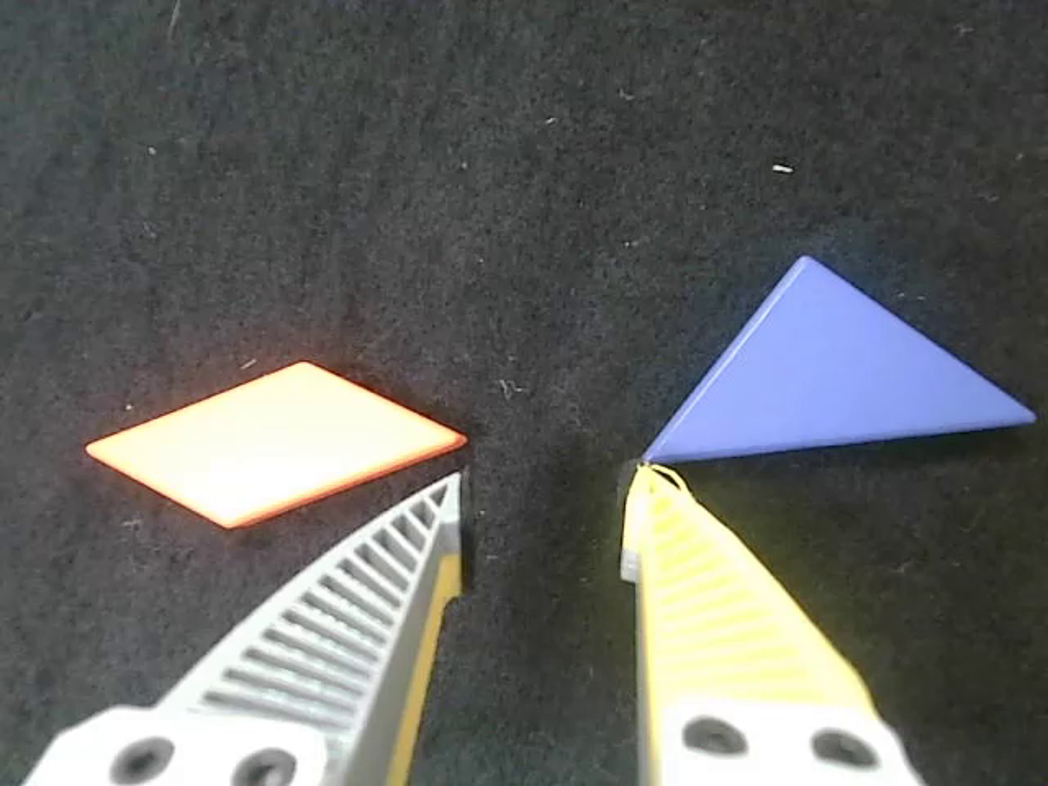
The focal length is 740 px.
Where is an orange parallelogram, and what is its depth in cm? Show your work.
Location: (274, 444)
Opposite edges: (253, 381), (298, 505)
Span in the image = √((298 − 253)² + (505 − 381)²) = 132 px
Physical span ≈ 2.9 cm
Depth = focal length × physical span ÷ span in the image = 740 × 2.9 ÷ 132 = 16.3 cm
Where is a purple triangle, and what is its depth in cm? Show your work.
Location: (827, 377)
Opposite edges: (821, 264), (840, 445)
Span in the image = √((840 − 821)² + (445 − 264)²) = 182 px
Physical span ≈ 3.2 cm
Depth = focal length × physical span ÷ span in the image = 740 × 3.2 ÷ 182 = 13.0 cm
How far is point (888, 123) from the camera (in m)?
0.144
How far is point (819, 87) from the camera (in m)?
0.147
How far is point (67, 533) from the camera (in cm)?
16.7
